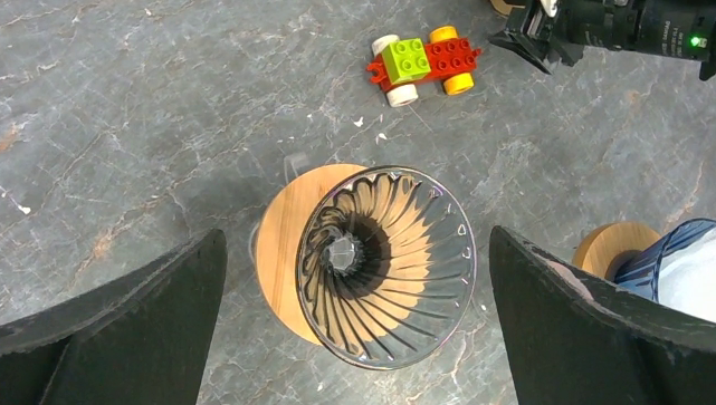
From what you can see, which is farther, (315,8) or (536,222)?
(536,222)

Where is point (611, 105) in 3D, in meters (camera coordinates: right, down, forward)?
(0.294, -0.113, 0.550)

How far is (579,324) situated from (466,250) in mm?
202

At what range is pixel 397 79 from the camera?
1.345 feet

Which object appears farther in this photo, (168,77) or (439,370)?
(439,370)

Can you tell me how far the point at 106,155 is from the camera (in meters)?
0.36

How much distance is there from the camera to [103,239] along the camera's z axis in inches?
14.04

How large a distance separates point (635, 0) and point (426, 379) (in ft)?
1.13

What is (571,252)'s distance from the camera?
501mm

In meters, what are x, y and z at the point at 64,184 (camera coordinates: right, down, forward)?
(-0.215, -0.013, 0.352)

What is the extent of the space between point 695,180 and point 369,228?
484 millimetres

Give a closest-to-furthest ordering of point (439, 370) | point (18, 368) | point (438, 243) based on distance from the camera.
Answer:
point (18, 368) → point (438, 243) → point (439, 370)

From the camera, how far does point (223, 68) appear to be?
402 millimetres

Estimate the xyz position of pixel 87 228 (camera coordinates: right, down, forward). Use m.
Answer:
(-0.197, 0.019, 0.353)

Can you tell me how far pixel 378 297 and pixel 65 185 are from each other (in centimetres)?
24.1

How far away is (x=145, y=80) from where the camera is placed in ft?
1.24

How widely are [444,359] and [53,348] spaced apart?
0.41 meters

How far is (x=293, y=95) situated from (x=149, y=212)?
15.3cm

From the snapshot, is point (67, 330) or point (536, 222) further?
point (536, 222)

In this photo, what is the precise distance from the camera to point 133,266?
361 mm

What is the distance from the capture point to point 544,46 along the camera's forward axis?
405mm

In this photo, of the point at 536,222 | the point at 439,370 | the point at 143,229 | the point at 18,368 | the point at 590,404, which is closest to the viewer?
the point at 18,368

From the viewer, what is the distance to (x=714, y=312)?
25.1cm
